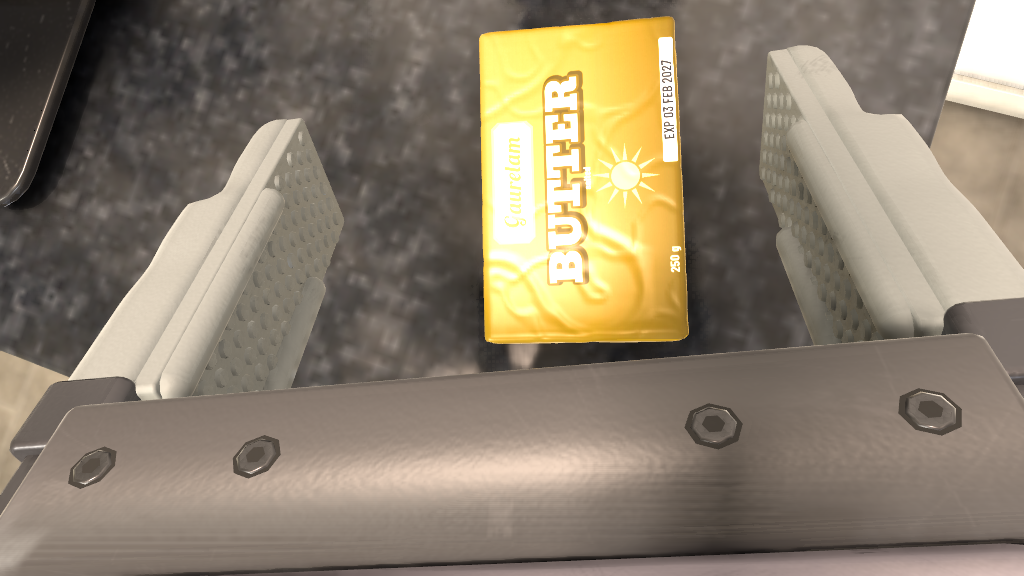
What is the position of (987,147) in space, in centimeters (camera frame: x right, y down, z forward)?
(73.2, -21.6, 106.9)

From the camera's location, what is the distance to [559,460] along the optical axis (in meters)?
0.06

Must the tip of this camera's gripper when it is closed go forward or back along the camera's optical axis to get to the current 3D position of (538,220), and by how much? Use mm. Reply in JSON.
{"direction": "forward", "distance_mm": 62}

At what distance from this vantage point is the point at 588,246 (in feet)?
0.69

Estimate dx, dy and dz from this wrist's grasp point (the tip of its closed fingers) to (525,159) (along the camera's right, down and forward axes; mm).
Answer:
(-1, -9, 65)

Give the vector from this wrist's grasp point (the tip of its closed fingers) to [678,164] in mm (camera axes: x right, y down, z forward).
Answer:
(45, -6, 58)

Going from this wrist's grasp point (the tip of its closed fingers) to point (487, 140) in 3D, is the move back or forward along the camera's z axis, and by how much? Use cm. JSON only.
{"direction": "forward", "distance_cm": 6.7}

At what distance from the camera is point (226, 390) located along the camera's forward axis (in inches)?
4.32

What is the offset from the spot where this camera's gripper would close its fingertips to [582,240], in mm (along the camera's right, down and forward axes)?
(17, 17, 60)

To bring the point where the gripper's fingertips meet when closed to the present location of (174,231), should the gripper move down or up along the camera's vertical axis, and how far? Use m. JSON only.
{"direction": "down", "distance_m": 0.021}

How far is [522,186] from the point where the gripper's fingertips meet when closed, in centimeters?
6.4

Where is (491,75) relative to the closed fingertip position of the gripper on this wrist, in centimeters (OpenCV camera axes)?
(-1.1, -3.6, 6.9)

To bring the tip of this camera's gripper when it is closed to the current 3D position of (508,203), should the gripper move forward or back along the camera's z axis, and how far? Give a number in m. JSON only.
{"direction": "forward", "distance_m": 0.064}

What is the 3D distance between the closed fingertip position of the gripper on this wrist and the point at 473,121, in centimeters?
11.6

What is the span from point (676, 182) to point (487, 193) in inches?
2.26

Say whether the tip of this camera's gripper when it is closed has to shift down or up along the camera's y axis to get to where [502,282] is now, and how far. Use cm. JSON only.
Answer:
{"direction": "down", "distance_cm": 2.9}

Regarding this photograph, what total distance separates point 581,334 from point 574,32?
9.4 centimetres

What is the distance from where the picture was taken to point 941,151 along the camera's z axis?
107.9cm

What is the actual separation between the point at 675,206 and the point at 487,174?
0.06 m

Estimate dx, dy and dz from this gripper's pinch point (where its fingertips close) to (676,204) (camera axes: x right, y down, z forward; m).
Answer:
(0.044, 0.006, 0.056)
